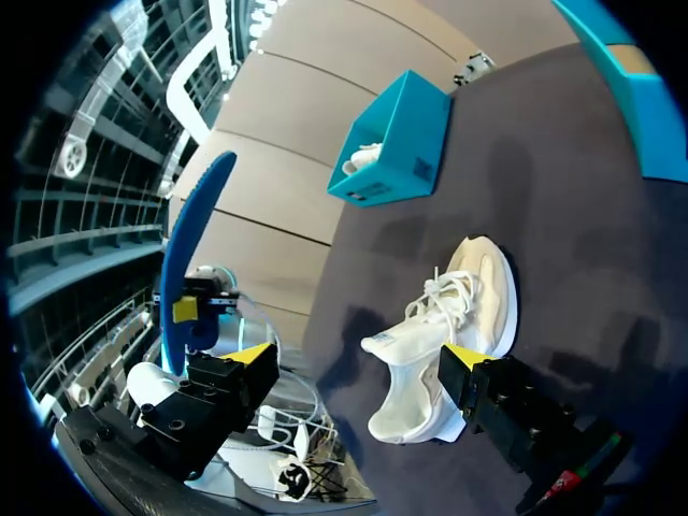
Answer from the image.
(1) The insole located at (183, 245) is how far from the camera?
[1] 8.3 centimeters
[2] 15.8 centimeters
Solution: 2
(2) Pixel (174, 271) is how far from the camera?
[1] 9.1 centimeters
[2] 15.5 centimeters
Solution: 2
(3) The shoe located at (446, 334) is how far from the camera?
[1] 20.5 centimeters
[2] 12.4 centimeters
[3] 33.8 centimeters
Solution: 1
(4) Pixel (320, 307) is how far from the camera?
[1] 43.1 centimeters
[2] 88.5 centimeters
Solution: 2
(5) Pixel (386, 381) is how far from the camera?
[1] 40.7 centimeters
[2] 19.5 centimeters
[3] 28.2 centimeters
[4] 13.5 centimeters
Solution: 1
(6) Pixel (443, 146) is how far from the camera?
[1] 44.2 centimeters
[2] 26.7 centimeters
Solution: 1
